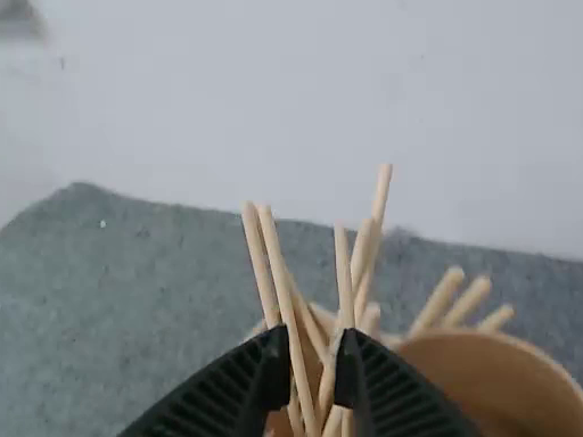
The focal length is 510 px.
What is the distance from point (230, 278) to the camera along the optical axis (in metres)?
0.49

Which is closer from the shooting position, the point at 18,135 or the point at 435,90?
the point at 435,90

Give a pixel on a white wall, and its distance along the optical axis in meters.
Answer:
[408, 66], 0.375 meters

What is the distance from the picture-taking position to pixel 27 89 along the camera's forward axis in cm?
58.8

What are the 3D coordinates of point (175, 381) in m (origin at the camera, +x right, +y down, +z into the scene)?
(-0.093, 0.133, 0.420)

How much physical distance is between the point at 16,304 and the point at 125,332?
5.67 inches

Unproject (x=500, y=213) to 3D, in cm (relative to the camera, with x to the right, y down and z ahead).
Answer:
(17.8, -0.5, 42.8)

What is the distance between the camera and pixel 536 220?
41.6 centimetres

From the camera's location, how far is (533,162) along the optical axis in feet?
1.25

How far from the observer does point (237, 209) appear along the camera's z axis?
1.913 feet

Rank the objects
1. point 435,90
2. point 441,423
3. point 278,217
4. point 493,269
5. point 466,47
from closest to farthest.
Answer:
point 441,423 < point 466,47 < point 435,90 < point 493,269 < point 278,217

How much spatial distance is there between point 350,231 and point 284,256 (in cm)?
7.2

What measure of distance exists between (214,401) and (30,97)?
0.59 meters

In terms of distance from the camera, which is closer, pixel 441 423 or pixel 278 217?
pixel 441 423

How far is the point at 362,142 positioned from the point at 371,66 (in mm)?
73

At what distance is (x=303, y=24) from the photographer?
1.285ft

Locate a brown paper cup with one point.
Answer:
(522, 386)

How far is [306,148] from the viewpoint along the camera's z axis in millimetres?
476

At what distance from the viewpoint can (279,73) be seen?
432 millimetres
